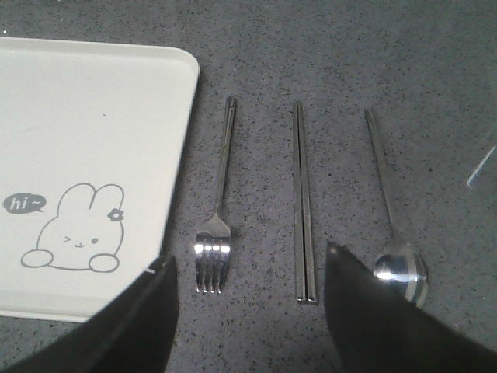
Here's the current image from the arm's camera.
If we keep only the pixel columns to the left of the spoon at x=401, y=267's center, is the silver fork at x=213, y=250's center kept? yes
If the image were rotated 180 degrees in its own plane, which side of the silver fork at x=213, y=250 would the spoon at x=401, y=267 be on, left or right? left
